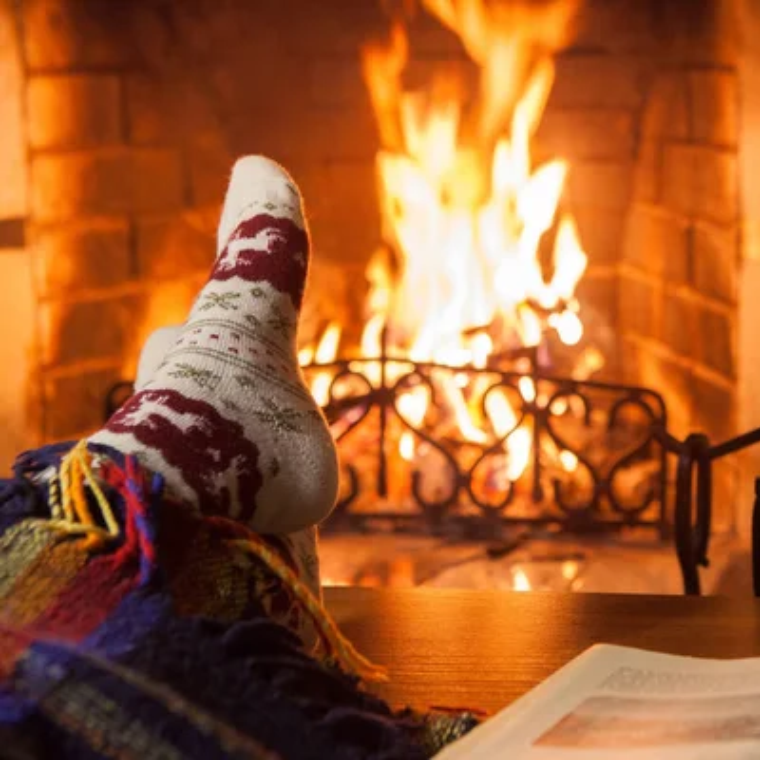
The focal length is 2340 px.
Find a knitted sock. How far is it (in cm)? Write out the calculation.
Pixel: (240, 377)
Edges: (228, 513), (259, 156)
Apparent size = sqrt((259 - 228)**2 + (513 - 156)**2) = 358 px
Actual size ~ 22.4 cm
Depth = focal length * actual size / apparent size = 2340 * 22.4 / 358 = 146.4 cm
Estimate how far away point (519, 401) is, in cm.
249.3
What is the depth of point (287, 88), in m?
2.607
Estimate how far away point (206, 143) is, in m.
2.596
